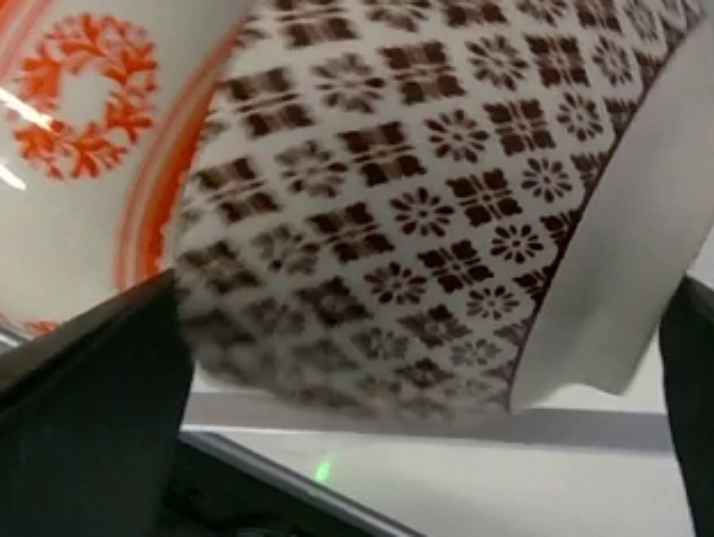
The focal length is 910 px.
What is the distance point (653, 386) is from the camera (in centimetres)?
31.6

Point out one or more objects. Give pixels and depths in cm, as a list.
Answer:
- orange-patterned bowl (72, 72): 14.2 cm
- brown-patterned bowl (439, 95): 12.2 cm

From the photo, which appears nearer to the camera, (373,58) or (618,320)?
(373,58)

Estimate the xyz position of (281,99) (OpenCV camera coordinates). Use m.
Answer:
(-0.010, -0.023, 0.121)

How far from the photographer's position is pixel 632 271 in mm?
136

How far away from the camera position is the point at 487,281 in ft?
0.43

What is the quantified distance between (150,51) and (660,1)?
0.260 feet

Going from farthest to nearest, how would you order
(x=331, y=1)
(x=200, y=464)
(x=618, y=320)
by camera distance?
(x=200, y=464)
(x=618, y=320)
(x=331, y=1)

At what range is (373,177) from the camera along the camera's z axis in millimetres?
126

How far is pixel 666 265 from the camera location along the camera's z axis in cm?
13.6

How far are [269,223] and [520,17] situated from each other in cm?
4.6

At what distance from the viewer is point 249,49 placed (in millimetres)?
119

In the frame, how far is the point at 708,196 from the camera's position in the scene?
0.14m

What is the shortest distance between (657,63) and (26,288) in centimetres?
11.3

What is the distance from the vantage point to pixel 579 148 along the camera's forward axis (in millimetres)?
125

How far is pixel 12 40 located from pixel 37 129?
14 millimetres

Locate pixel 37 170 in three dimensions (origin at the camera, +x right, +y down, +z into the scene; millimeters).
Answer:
(-50, -16, 147)

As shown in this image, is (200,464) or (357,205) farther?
(200,464)
